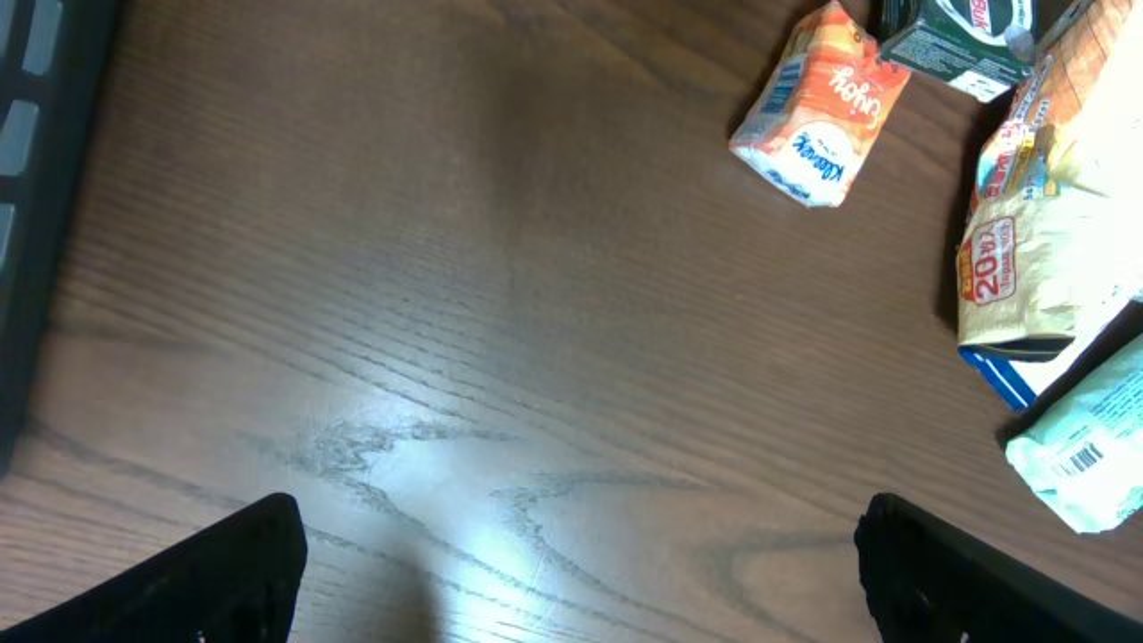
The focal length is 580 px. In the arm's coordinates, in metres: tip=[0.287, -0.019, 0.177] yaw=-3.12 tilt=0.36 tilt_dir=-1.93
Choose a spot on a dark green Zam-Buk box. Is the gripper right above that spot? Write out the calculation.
Dark green Zam-Buk box: at (954, 38)
Where the gripper would land: (519, 346)
Offset right in the image ≈ 0.176 m
Offset up in the image ≈ 0.134 m
Image right, in the arm's axes = (cos(yaw), sin(yaw)) = (cos(-3.12), sin(-3.12)) = (-1.000, -0.022)
Image up, in the arm's axes = (-sin(yaw), cos(yaw)) = (0.022, -1.000)
Move = offset right * image right + offset up * image up = 0.176 * (-1.000, -0.022) + 0.134 * (0.022, -1.000) = (-0.173, -0.138) m
New position = tip + move = (0.287, -0.019) + (-0.173, -0.138) = (0.114, -0.157) m
Length of the move = sqrt((-0.173)^2 + (-0.138)^2) = 0.221 m
Lined up (within 0.02 m)? 0.221 >= 0.02, so no
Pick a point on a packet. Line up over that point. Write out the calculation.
Packet: at (804, 140)
Where the gripper would land: (519, 346)
Offset right in the image ≈ 0.118 m
Offset up in the image ≈ 0.093 m
Image right, in the arm's axes = (cos(yaw), sin(yaw)) = (cos(-3.12), sin(-3.12)) = (-1.000, -0.022)
Image up, in the arm's axes = (-sin(yaw), cos(yaw)) = (0.022, -1.000)
Move = offset right * image right + offset up * image up = 0.118 * (-1.000, -0.022) + 0.093 * (0.022, -1.000) = (-0.116, -0.096) m
New position = tip + move = (0.287, -0.019) + (-0.116, -0.096) = (0.171, -0.115) m
Length of the move = sqrt((-0.116)^2 + (-0.096)^2) = 0.151 m
Already lined up (within 0.02 m)? 0.151 >= 0.02, so no
